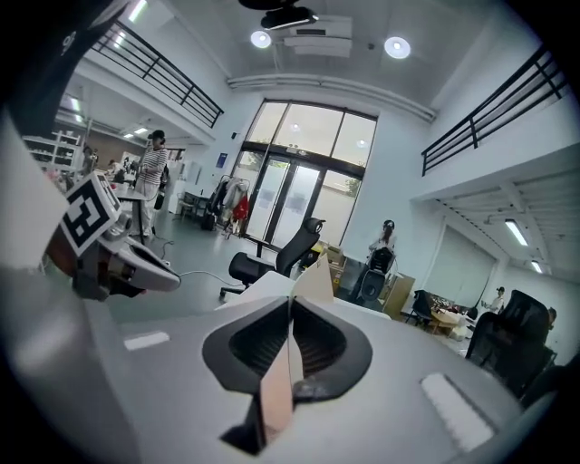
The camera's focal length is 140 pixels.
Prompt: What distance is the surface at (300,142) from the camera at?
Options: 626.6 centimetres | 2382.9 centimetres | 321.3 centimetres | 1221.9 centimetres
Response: 321.3 centimetres

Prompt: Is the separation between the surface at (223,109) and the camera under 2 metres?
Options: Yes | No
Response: No

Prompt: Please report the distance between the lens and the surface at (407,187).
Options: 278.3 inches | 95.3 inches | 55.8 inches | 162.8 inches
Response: 95.3 inches

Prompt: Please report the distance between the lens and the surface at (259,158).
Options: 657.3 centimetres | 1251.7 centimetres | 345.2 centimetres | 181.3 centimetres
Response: 345.2 centimetres

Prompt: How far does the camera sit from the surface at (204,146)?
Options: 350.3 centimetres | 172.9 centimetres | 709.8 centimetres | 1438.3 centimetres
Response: 350.3 centimetres

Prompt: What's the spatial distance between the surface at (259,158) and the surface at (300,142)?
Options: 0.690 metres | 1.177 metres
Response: 1.177 metres

